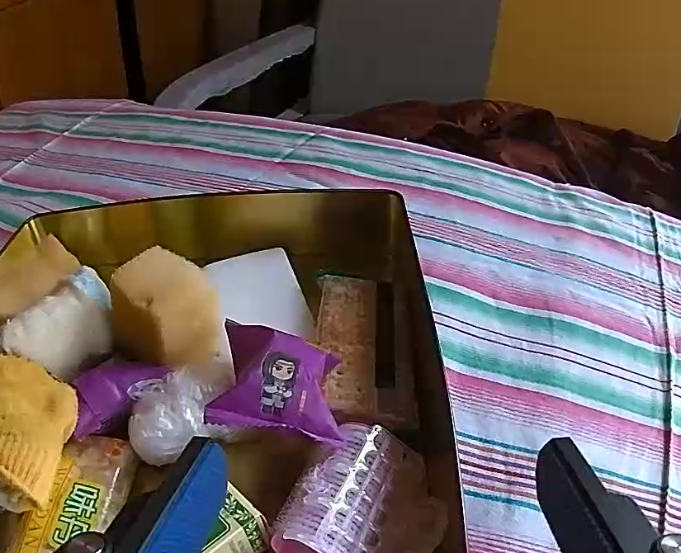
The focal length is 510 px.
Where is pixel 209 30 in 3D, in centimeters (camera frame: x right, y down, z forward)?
(-40.0, -73.5, 135.4)

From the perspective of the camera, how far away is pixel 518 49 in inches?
32.66

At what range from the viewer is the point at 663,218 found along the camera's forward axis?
0.404 metres

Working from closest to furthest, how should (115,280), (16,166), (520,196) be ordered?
(115,280) → (520,196) → (16,166)

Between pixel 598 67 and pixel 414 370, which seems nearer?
pixel 414 370

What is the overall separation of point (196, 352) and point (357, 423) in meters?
0.081

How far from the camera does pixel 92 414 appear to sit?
8.12 inches

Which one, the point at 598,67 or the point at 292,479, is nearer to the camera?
the point at 292,479

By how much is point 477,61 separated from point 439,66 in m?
0.076

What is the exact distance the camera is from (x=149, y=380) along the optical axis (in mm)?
221

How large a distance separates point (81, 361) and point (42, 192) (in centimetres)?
30.5

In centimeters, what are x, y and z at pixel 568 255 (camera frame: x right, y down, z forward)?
(17.0, -1.7, 35.4)

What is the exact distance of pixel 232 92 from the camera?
2.796 feet

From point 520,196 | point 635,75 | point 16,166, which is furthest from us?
point 635,75

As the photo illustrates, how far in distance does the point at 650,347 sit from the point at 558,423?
100 millimetres

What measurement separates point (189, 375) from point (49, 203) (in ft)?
1.059

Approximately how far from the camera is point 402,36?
918 mm

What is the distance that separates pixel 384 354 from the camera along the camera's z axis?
250 millimetres

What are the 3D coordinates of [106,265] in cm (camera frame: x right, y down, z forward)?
(-17.5, -1.0, 35.2)

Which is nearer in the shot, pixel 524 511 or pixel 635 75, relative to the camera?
pixel 524 511

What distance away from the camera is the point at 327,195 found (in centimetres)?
32.0

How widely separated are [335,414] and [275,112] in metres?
0.995

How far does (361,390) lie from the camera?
23.1 cm
